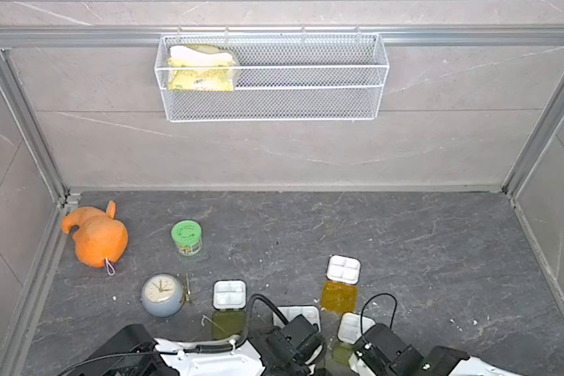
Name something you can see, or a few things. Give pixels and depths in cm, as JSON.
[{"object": "amber pillbox at back", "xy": [339, 292], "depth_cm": 104.0}, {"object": "orange plush toy", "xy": [100, 238], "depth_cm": 103.0}, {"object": "green lidded round jar", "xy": [186, 234], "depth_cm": 107.8}]
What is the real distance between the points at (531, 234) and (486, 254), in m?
0.199
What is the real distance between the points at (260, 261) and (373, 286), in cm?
25.8
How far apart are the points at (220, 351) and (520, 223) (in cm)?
97.9
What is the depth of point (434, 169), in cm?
122.3
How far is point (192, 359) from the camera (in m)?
0.541
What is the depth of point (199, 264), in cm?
109.2
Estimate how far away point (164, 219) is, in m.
1.179
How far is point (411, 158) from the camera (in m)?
1.203
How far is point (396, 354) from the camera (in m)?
0.679
